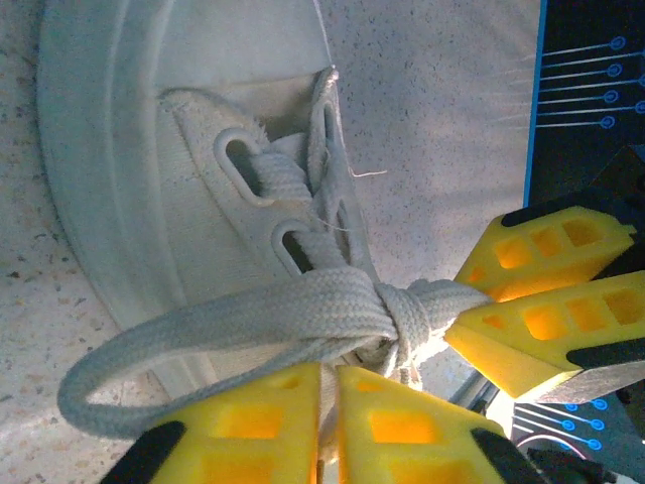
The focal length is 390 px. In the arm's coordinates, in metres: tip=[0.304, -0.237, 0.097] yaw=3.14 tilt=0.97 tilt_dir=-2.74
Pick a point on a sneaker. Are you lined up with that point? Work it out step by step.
Sneaker: pixel (194, 148)
Going straight down, the gripper lands at: (142, 313)
Offset right in the image ≈ -0.007 m, after correcting for the viewing angle (in raw pixels, the point is right of the landing spot)
Offset up in the image ≈ 0.057 m
Image right, in the arm's axes = (cos(yaw), sin(yaw)) = (cos(3.14), sin(3.14)) = (-1.000, 0.002)
Image up, in the arm's axes = (-sin(yaw), cos(yaw)) = (-0.002, -1.000)
Move = offset right · image right + offset up · image up = -0.007 · (-1.000, 0.002) + 0.057 · (-0.002, -1.000) = (0.007, -0.057) m
Goal = tip + move = (0.304, -0.237) + (0.007, -0.057) = (0.311, -0.294) m
Distance to move = √(0.007² + (-0.057)²) = 0.057 m
Lined up (within 0.02 m)? 0.057 ≥ 0.02, so no
